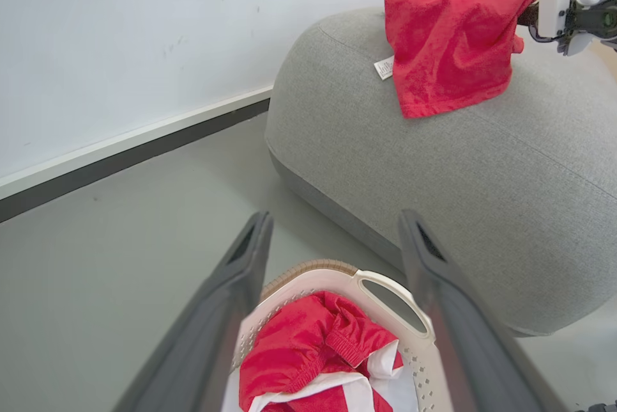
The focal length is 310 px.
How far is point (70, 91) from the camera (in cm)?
42.2
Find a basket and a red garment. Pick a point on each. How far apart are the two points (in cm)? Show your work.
Basket: at (320, 275), depth ≈ 37.9 cm
Red garment: at (323, 348), depth ≈ 34.1 cm
Gap in the image plane ≈ 7.2 cm
Depth gap = 37.9 - 34.1 = 3.8 cm
Total distance = sqrt(gap in the image plane^2 + depth gap^2) = sqrt(7.2^2 + 3.8^2) = 8.1 cm
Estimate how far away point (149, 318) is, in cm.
40.5
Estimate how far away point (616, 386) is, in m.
0.54
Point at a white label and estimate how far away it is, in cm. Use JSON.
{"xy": [382, 65], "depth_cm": 40.0}
